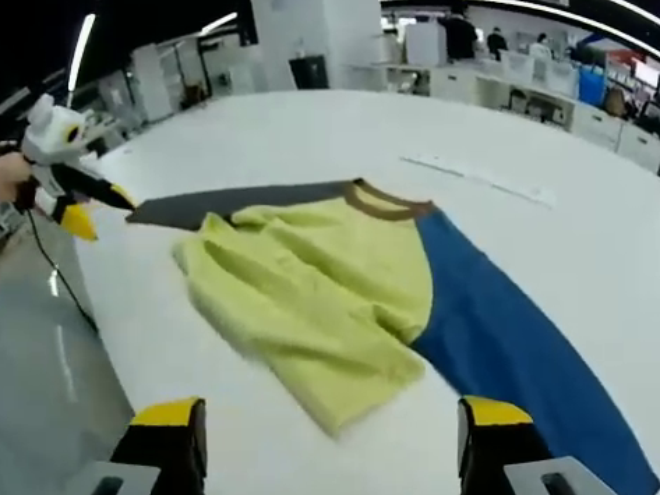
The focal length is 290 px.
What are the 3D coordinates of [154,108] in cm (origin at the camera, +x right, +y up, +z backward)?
(-346.0, 285.4, -465.8)

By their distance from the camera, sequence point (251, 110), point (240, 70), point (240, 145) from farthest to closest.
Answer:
point (240, 70)
point (251, 110)
point (240, 145)

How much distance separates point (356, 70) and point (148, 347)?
3.093 m

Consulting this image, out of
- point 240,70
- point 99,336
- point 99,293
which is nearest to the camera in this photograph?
point 99,336

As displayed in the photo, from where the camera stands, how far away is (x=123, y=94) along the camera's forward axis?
412.5cm

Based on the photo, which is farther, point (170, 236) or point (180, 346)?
point (170, 236)

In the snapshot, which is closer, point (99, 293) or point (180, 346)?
point (180, 346)

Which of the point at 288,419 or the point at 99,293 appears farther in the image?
the point at 99,293

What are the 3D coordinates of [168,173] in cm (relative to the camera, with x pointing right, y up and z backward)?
(-42.9, 20.5, -68.9)

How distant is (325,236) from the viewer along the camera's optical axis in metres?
0.355

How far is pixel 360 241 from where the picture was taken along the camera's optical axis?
1.146 feet

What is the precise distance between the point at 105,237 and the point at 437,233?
0.609 meters

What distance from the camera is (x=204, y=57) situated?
4.711 m

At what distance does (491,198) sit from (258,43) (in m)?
3.486

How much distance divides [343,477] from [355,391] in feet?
0.225

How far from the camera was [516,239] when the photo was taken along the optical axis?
32.7 centimetres

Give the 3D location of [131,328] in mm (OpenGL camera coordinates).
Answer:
(-240, -92, -289)

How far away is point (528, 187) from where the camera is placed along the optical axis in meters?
0.424

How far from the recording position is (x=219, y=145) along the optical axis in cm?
77.9

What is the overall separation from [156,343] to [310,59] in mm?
2766

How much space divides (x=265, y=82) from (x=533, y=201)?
351.6cm

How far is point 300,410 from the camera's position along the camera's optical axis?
206 millimetres

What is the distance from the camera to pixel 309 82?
2.317 m
